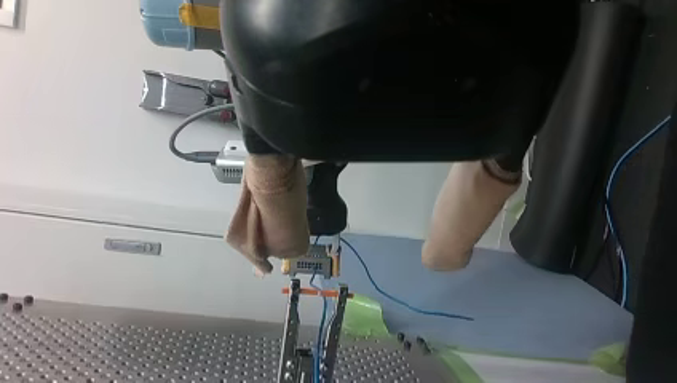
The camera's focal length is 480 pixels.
How far from the camera would you say the surface at <521, 280> is (cm)?
109.2 centimetres
Tell me: the clip post located at <289, 327> or the surface at <139, 85>, which is nearer the camera?
the clip post located at <289, 327>
distance from camera to the surface at <406, 288> (cm)?
93.3 centimetres
How far is the clip post located at <289, 327> away from the surface at <342, 265> (cm)?
70.6 centimetres
distance from the surface at <139, 85> to the surface at <406, 288> (cm)?
85.1 centimetres
Find the distance between the surface at <342, 265> and the camera. (Unit: cm)
98.4 centimetres
